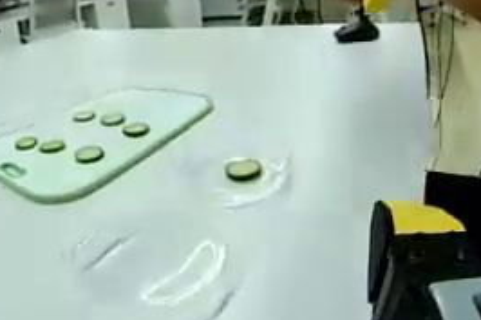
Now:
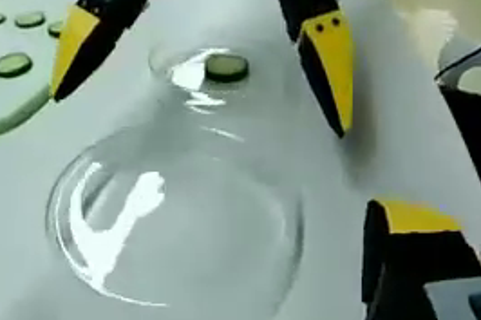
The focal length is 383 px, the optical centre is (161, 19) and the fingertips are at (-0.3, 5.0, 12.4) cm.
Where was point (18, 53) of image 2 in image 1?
[95, 146]
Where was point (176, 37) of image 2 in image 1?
[218, 143]
